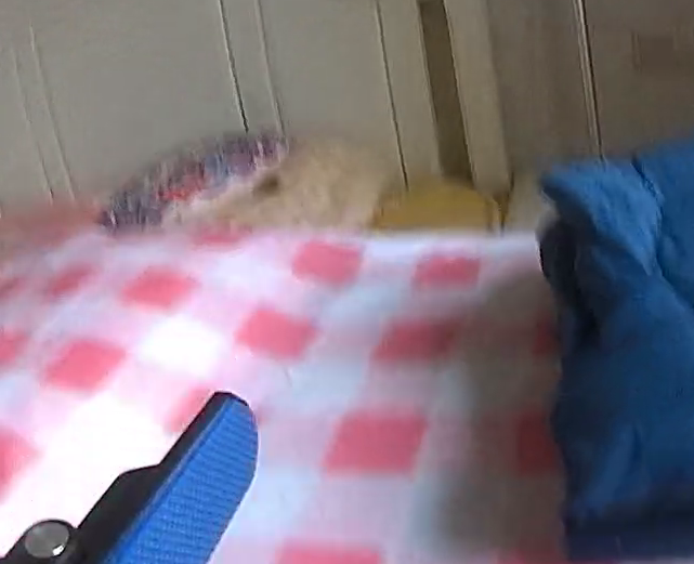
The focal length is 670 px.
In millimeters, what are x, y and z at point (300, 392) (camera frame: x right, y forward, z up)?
(-34, 464, -76)

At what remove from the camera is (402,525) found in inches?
13.06

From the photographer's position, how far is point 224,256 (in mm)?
601

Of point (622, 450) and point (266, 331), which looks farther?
point (266, 331)

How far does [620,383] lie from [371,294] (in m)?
0.343

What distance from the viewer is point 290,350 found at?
1.685 feet

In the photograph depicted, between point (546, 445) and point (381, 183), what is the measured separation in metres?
0.909

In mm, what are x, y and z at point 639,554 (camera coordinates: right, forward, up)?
(118, 254, -122)

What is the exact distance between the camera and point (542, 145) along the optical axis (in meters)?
1.201

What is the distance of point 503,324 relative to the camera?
0.478m

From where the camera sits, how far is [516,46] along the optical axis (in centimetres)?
113.4

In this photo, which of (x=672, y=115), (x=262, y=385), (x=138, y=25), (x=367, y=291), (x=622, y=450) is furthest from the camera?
(x=138, y=25)

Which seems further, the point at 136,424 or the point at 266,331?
the point at 266,331

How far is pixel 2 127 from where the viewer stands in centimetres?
155.8

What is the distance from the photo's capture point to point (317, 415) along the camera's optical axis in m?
0.438

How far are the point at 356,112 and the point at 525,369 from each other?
3.004ft

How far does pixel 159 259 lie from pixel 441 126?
30.03 inches

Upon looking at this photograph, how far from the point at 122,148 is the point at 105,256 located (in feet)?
2.994

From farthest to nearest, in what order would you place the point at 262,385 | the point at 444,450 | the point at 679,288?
1. the point at 262,385
2. the point at 444,450
3. the point at 679,288

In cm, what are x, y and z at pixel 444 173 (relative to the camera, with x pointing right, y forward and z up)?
(18.4, 125.9, 20.6)

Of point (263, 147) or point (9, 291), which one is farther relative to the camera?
point (263, 147)

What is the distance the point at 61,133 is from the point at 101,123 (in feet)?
0.461

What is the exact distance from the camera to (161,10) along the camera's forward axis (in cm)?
127.9
